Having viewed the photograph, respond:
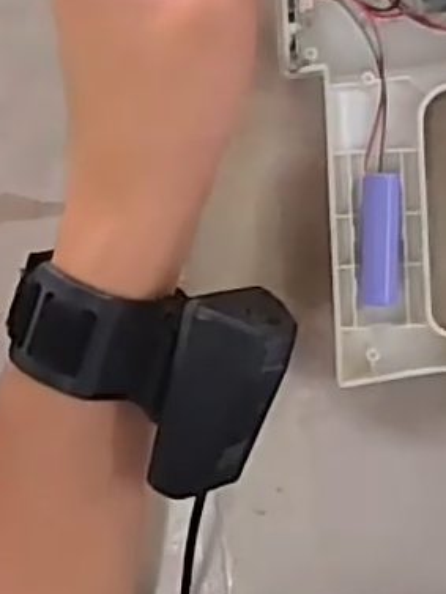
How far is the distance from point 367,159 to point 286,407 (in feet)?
0.344

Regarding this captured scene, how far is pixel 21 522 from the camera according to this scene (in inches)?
12.60

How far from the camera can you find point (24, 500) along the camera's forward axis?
0.319 meters

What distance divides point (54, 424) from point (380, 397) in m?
0.134

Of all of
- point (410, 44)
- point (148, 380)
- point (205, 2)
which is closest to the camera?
point (205, 2)

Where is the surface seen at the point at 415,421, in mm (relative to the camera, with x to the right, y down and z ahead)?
(77, 49, 374)

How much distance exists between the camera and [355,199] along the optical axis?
353 millimetres

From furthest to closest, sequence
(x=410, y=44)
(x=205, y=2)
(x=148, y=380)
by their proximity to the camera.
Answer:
(x=410, y=44)
(x=148, y=380)
(x=205, y=2)

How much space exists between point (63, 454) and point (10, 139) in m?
0.151

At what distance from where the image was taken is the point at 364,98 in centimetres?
35.9

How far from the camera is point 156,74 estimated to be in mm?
274

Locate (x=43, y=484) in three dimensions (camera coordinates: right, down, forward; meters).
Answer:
(-0.058, 0.061, 0.317)

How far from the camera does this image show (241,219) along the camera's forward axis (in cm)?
38.5

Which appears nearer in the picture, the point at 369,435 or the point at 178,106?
the point at 178,106

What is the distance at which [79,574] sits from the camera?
32.7 centimetres

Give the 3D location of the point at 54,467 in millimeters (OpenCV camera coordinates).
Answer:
(-54, 55, 314)

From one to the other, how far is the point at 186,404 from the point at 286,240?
0.106 m

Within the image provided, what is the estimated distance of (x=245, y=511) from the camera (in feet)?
1.254

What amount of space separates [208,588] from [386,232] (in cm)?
15.8

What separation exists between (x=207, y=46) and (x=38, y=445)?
13.9 centimetres

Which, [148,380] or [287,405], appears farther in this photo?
[287,405]

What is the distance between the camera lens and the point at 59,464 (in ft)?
1.029

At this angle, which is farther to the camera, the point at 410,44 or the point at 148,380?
the point at 410,44
